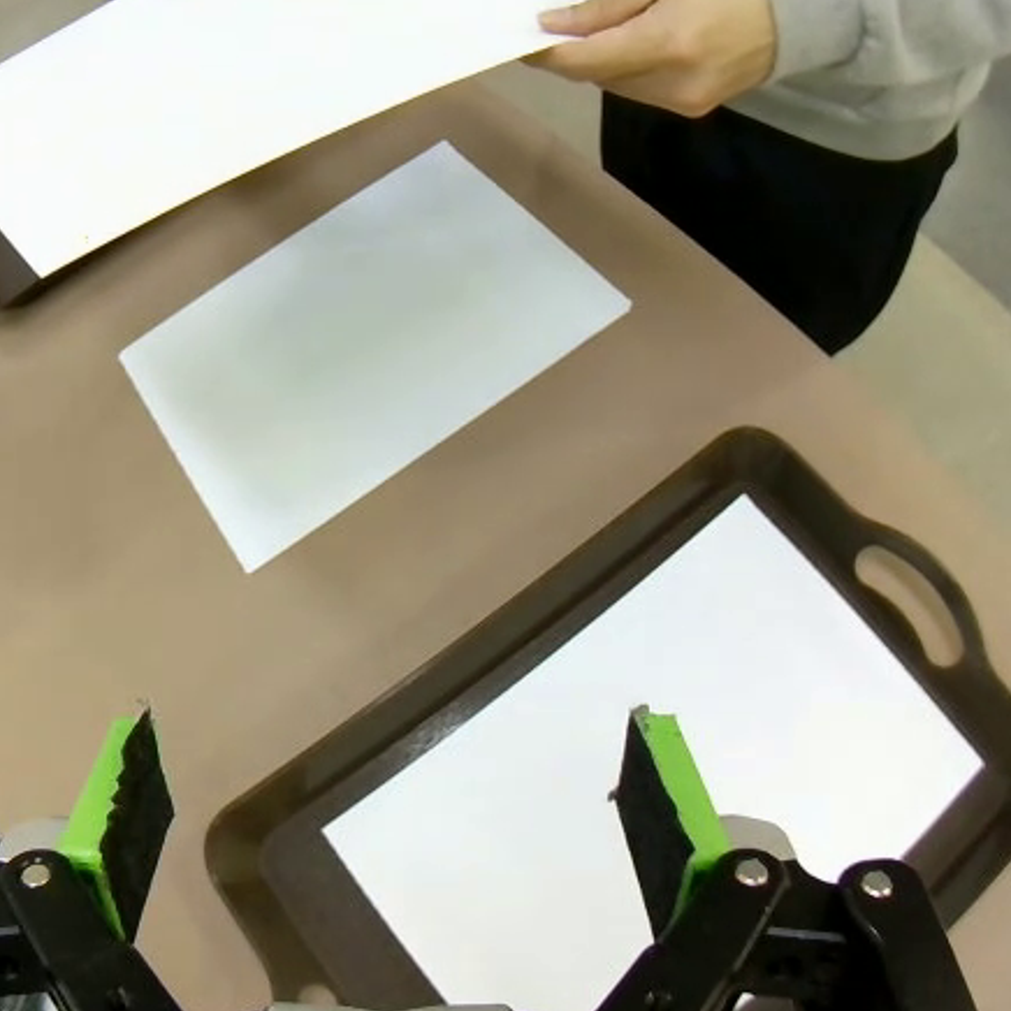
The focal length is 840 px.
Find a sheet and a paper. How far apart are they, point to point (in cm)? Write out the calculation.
Sheet: pixel (490, 856), depth ≈ 39.6 cm
Paper: pixel (423, 300), depth ≈ 55.3 cm
Offset in the image plane ≈ 31.5 cm
Depth offset = 55.3 - 39.6 = 15.7 cm
Distance = √(offset in the image plane² + depth offset²) = √(31.5² + 15.7²) = 35.2 cm
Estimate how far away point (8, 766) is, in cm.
47.2
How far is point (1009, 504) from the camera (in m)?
1.229
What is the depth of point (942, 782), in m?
0.357
